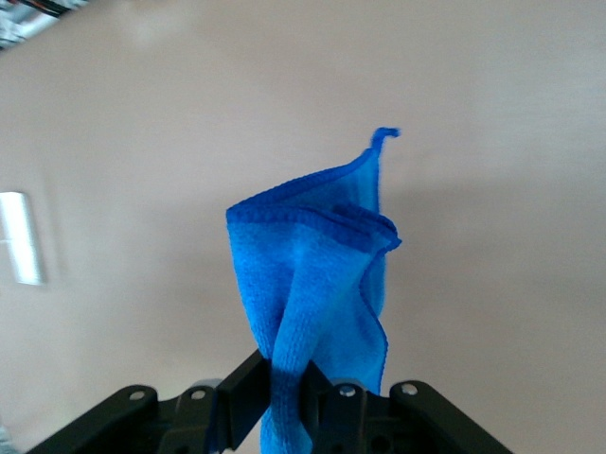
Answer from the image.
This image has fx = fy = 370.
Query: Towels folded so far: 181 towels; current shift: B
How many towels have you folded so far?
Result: 181 towels
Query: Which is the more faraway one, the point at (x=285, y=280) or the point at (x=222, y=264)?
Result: point at (x=222, y=264)
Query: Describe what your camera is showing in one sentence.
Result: A blue cloth is held up between the black fingers of my gripper, in front of a plain beige surface.
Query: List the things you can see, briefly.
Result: blue cloth, black gripper fingers, beige surface, shiny pale strip
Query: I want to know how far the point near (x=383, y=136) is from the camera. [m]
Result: 0.408
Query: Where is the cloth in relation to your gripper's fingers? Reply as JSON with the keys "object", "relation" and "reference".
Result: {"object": "cloth", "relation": "between", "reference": "gripper fingers"}
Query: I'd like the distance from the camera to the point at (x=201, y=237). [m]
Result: 0.599
